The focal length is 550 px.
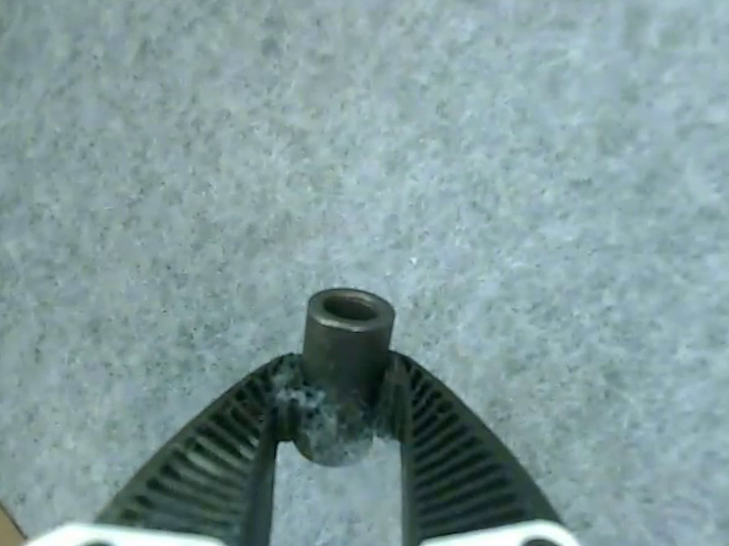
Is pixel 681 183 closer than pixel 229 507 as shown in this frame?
No

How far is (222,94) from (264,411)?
118 millimetres

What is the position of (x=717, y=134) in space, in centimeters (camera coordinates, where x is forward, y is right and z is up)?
(13.1, 8.5, 3.3)

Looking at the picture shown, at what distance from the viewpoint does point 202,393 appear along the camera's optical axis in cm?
18.2

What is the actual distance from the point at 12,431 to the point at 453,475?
196 mm

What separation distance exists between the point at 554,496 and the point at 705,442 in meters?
0.038

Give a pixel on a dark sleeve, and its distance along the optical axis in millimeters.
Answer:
[347,338], 107 millimeters

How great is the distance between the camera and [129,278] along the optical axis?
194 millimetres

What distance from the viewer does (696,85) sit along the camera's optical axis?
133mm

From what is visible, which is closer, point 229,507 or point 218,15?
point 229,507

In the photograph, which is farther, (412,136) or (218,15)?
(218,15)

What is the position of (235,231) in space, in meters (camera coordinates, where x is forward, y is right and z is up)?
(0.179, -0.042, 0.013)

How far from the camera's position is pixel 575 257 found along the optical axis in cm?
14.2

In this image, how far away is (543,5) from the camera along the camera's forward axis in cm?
14.6

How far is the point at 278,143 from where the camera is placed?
0.572ft

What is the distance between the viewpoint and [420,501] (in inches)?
3.37

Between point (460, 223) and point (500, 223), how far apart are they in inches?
0.43

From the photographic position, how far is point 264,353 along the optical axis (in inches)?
6.86
